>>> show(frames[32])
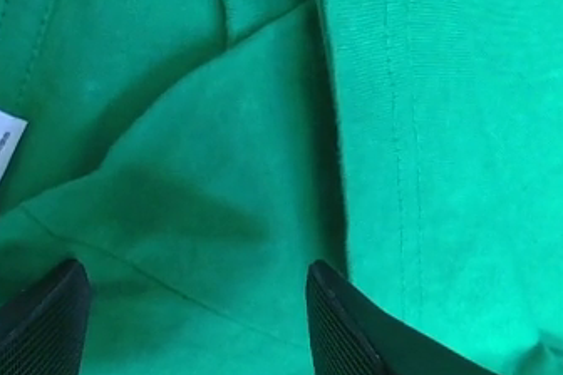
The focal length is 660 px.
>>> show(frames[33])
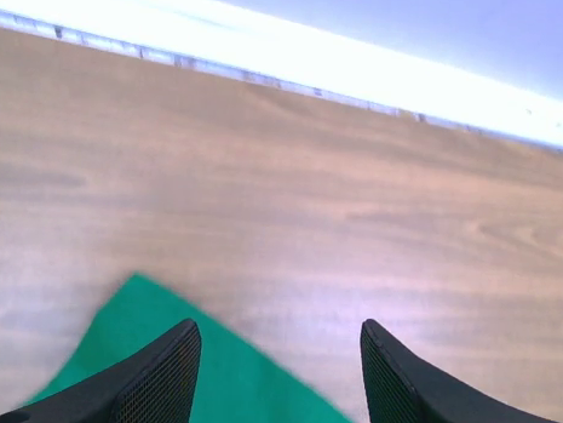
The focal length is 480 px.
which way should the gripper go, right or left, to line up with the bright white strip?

left

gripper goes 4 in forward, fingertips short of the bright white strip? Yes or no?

Yes

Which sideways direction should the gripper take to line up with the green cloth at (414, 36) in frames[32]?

right

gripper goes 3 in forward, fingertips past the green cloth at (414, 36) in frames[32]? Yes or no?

Yes

